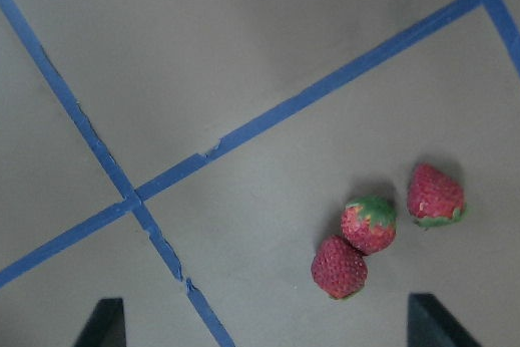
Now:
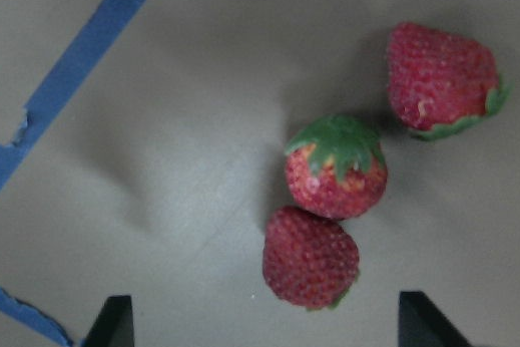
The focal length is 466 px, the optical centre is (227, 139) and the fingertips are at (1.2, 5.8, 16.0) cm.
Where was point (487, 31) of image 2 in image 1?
[467, 181]
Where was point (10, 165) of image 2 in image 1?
[198, 165]
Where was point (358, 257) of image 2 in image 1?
[366, 275]
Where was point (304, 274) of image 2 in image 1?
[336, 271]
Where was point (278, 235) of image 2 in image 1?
[328, 246]
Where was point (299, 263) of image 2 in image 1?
[335, 264]
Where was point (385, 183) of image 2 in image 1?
[393, 237]
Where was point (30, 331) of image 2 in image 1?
[162, 262]
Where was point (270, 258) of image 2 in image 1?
[319, 258]
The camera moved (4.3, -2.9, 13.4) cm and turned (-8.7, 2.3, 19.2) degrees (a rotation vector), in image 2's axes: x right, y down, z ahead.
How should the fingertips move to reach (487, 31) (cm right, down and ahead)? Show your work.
Match in image 1: (467, 181)
Lens distortion: small
Corrected for the turn = (467, 181) rotated by (8.7, -2.3, -19.2) degrees = (435, 34)
Parallax in x = 435 - 487 = -52 px
Pixels from centre = 435 - 227 = 208 px
Depth = (focal length * move right - pixels from centre * move ahead) / parallax = (466 * 4.3 - 208 * 13.4) / (-52) = (2003.8 - 2787.2) / (-52) = -783.4 / (-52) = 15.1 cm
Right of the camera = (x - centre x) * depth / focal length = (487 - 227) * 15.1 / 466 = 8.4 cm
Down from the camera = (y - centre y) * depth / focal length = (31 - 139) * 15.1 / 466 = -3.5 cm
Offset = (right, down, depth) - fingertips = (8.4, -3.5, 15.1) - (1.2, 5.8, 16.0) = (7.2, -9.3, -0.9) cm
If I closed now, would that point be between the fingertips? no
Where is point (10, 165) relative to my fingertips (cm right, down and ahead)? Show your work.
Match in image 1: (198, 165)
Lens distortion: small
Corrected for the turn = (198, 165) rotated by (8.7, -2.3, -19.2) degrees = (178, 107)
Parallax in x = 178 - 10 = 168 px
Pixels from centre = 178 - 227 = -49 px
Depth = (focal length * move right - pixels from centre * move ahead) / parallax = (466 * 4.3 - (-49) * 13.4) / 168 = (2003.8 - (-656.6)) / 168 = 2660.4 / 168 = 15.8 cm
Right of the camera = (x - centre x) * depth / focal length = (10 - 227) * 15.8 / 466 = -7.4 cm
Down from the camera = (y - centre y) * depth / focal length = (165 - 139) * 15.8 / 466 = 0.9 cm
Offset = (right, down, depth) - fingertips = (-7.4, 0.9, 15.8) - (1.2, 5.8, 16.0) = (-8.6, -4.9, -0.2) cm
If I closed now, would that point be between the fingertips? no
